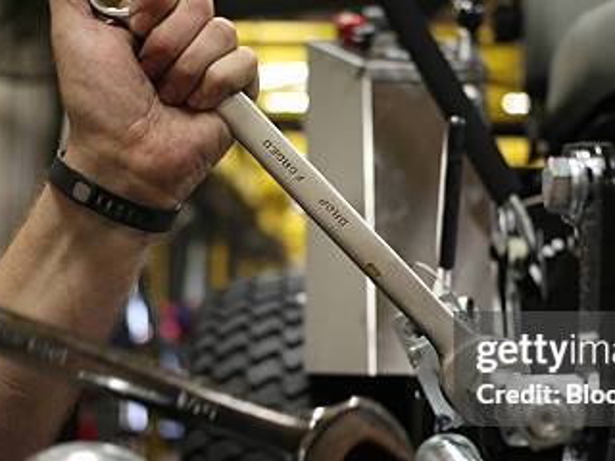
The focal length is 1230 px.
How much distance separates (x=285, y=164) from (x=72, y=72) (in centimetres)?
19

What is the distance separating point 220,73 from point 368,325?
22.6 inches

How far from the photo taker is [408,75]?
138cm

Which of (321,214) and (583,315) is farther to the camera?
(321,214)

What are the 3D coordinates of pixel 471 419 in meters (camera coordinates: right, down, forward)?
(0.10, 0.12, 0.75)

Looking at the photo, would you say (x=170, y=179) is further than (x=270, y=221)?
No

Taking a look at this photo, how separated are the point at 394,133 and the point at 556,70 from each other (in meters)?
0.20

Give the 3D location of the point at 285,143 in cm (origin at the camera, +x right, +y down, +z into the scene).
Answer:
(-1, -5, 77)

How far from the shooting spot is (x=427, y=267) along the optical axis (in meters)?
1.03

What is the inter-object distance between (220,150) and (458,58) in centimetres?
66

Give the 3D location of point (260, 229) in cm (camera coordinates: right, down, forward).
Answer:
(-54, -1, 1433)

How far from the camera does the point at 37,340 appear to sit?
1.79 ft

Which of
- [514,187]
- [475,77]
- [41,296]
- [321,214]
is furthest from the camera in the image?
[475,77]

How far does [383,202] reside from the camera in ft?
4.35

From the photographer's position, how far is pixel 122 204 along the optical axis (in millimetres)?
893

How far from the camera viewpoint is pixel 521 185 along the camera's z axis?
1290 mm

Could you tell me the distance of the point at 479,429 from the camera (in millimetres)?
806

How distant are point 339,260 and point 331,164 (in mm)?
114

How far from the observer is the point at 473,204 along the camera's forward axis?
53.1 inches

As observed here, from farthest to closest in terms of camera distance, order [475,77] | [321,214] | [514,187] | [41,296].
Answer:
[475,77] → [514,187] → [41,296] → [321,214]

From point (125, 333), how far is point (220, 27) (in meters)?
2.41

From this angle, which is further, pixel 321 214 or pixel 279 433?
pixel 321 214

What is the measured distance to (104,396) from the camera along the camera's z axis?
1.91 feet
